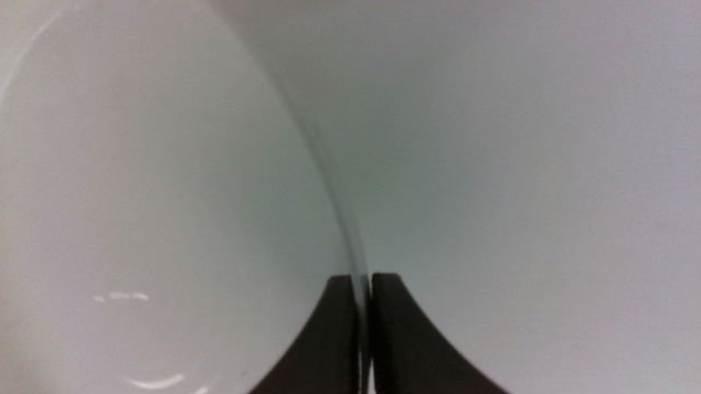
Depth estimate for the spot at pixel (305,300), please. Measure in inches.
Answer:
~6.8 inches
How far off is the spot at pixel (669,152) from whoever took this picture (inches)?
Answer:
~7.6 inches
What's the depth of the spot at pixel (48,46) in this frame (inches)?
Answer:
~6.7 inches
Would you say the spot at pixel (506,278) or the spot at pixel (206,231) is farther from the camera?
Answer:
the spot at pixel (506,278)
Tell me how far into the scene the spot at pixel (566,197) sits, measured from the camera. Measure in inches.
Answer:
~8.0 inches
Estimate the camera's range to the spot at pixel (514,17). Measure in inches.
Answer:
~7.8 inches
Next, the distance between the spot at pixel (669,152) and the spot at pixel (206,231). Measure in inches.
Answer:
~6.9 inches
